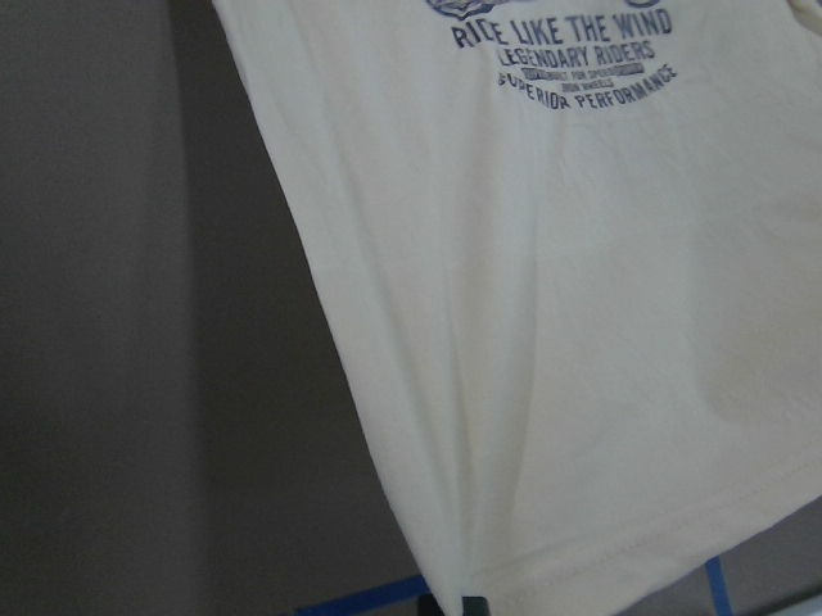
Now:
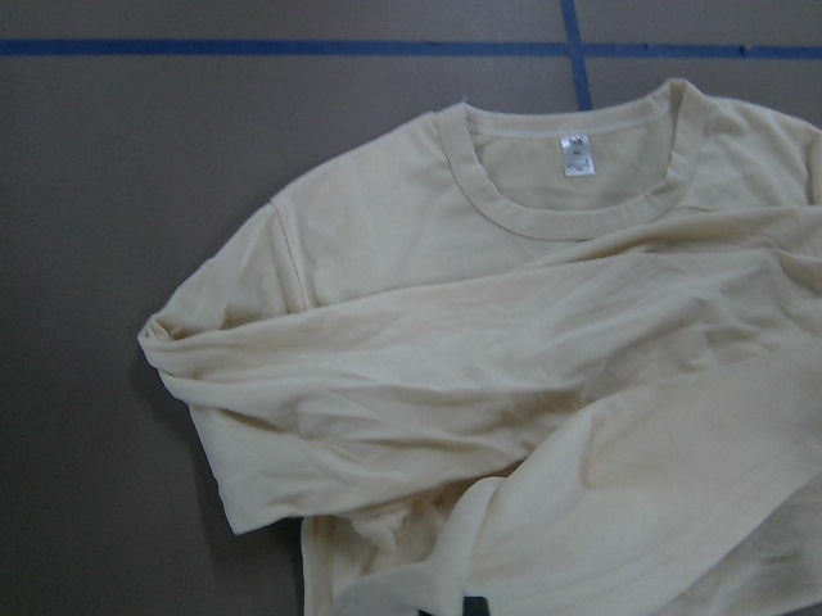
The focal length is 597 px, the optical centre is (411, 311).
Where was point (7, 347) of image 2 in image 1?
out of view
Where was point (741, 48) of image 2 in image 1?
out of view
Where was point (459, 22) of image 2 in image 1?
out of view
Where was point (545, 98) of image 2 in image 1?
out of view
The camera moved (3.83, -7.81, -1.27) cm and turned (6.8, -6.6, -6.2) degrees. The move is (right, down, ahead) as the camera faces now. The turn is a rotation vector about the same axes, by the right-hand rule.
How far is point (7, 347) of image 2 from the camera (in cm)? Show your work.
Same point in image 1: out of view, so can't triangulate
Depth ~ 30.3 cm
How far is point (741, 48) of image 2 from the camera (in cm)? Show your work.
Same point in image 1: out of view, so can't triangulate
Depth ~ 44.8 cm
